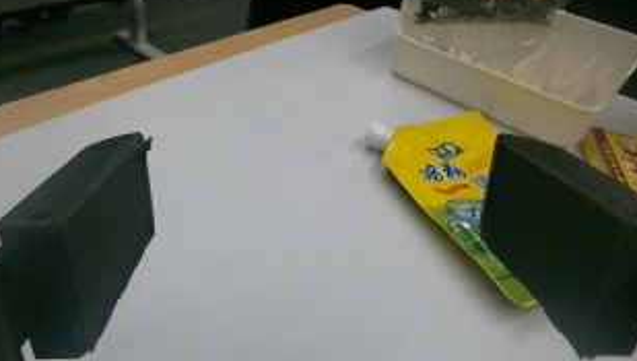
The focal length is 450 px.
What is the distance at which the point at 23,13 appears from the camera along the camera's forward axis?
1.821 m

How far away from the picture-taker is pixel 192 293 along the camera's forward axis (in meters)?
0.261

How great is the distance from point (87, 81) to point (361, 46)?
0.338 m

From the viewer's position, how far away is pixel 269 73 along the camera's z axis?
1.622ft

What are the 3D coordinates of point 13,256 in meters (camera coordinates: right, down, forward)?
(-0.047, 0.012, 0.065)

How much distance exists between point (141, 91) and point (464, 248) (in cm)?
31.9

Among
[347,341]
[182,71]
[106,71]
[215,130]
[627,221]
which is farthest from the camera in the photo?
[106,71]

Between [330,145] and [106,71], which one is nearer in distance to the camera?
[330,145]

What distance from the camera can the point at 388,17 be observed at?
0.702 metres

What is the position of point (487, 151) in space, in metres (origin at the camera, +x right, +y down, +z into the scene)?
(0.153, -0.026, 0.417)

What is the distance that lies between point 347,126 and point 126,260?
0.361 m

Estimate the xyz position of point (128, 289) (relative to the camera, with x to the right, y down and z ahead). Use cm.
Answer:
(-11.1, 6.4, 25.4)

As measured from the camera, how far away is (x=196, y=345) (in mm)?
236

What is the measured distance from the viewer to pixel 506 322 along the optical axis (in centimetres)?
28.7

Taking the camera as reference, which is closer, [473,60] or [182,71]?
[182,71]

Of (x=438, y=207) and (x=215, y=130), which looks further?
(x=215, y=130)

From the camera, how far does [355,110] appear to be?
1.516ft

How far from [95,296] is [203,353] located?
175 mm

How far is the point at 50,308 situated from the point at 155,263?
21.5cm

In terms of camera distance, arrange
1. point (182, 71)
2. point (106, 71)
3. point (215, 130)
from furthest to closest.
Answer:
point (106, 71)
point (182, 71)
point (215, 130)

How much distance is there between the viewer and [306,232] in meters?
0.317

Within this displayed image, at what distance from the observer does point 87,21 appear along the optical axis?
203.4cm

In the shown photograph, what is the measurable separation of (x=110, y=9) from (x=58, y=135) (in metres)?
2.179
